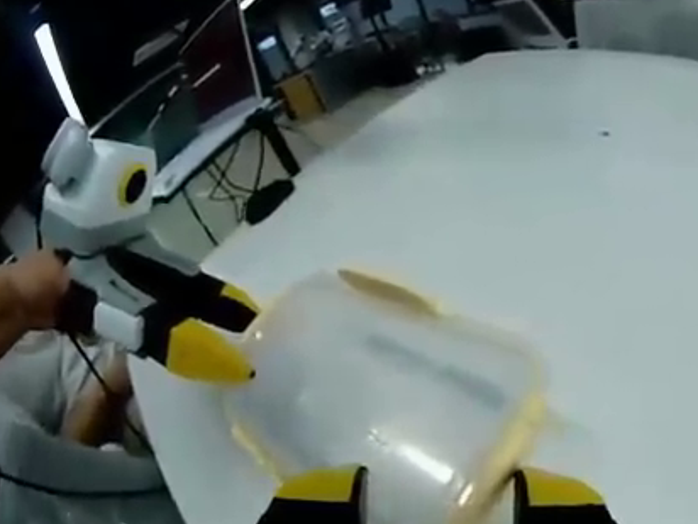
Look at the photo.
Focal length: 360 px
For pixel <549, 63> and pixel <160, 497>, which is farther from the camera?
pixel <549, 63>

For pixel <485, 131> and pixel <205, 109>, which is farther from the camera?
pixel <205, 109>

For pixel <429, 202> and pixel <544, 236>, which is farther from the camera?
pixel <429, 202>

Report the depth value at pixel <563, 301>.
20.8 cm

